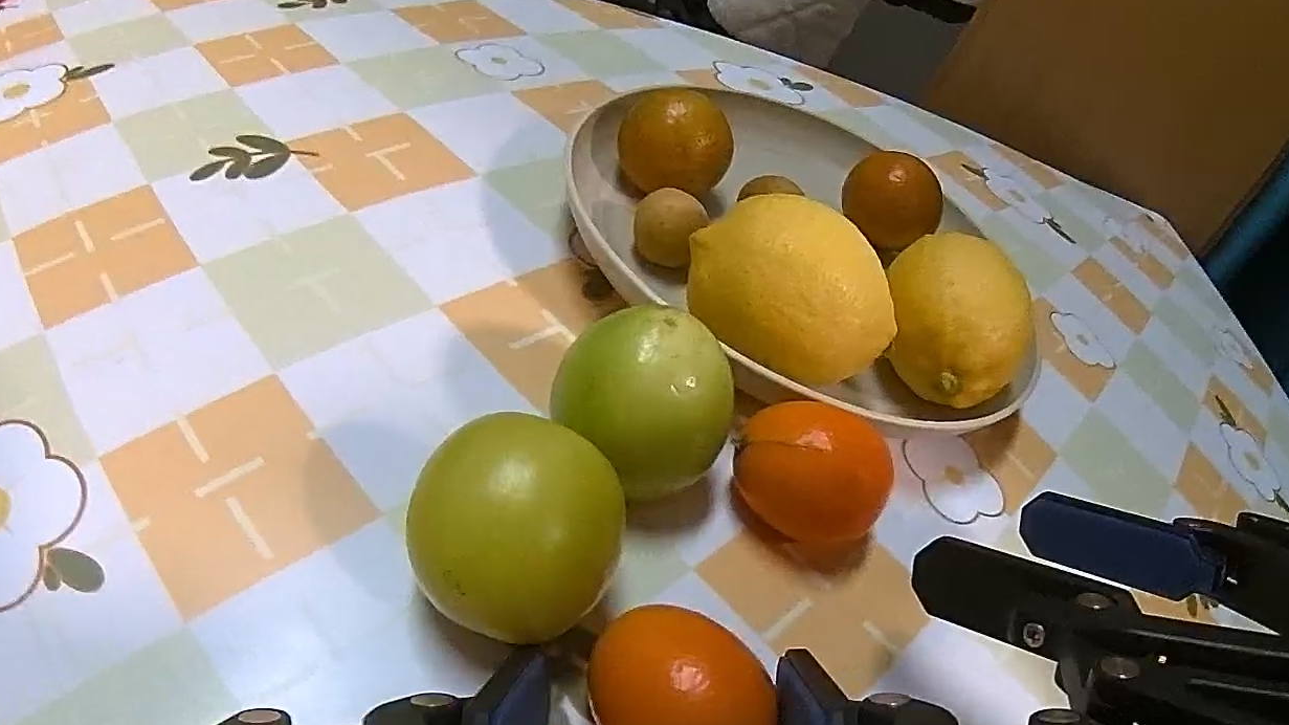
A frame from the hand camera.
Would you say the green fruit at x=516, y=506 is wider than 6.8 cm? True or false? false
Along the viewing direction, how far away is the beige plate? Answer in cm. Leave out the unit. 33.3
